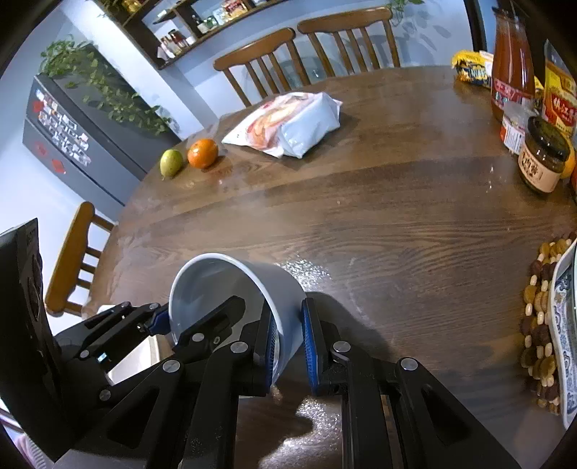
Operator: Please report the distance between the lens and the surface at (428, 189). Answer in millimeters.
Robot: 180 mm
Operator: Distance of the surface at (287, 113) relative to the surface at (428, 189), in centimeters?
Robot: 18.7 cm
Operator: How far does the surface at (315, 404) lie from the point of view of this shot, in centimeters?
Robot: 13.9 cm
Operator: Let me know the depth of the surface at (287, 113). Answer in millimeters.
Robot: 243 mm
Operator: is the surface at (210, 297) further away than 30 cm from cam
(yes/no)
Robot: No
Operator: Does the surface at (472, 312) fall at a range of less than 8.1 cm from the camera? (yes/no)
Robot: No
